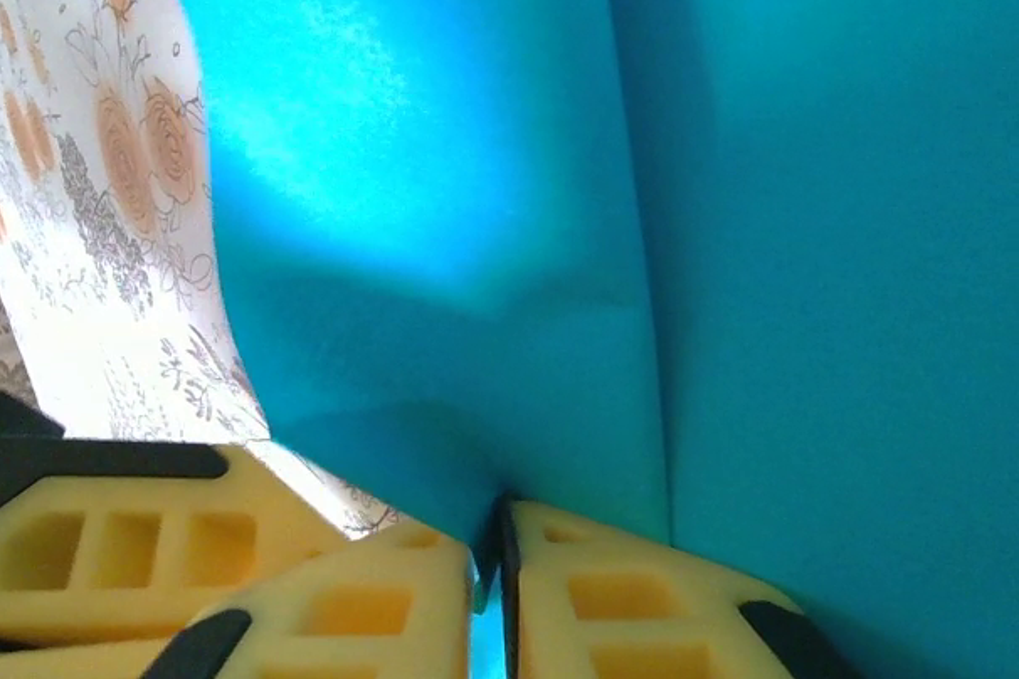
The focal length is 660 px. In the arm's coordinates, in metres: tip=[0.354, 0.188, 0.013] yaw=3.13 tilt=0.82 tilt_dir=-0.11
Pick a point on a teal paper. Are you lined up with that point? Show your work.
Teal paper: at (426, 207)
Spot straight below the gripper: (494, 531)
Error right in the picture ≈ -0.003 m
Error up in the picture ≈ 0.048 m
Picture right, in the arm's axes = (cos(yaw), sin(yaw)) = (cos(3.13), sin(3.13)) = (-1.000, 0.012)
Picture up, in the arm's axes = (-sin(yaw), cos(yaw)) = (-0.012, -1.000)
Move = error right · picture right + error up · picture up = -0.003 · (-1.000, 0.012) + 0.048 · (-0.012, -1.000) = (0.002, -0.048) m
New position = tip + move = (0.354, 0.188) + (0.002, -0.048) = (0.356, 0.140) m
Distance to move = √(0.002² + (-0.048)²) = 0.048 m
Lined up (within 0.02 m)? 0.048 ≥ 0.02, so no
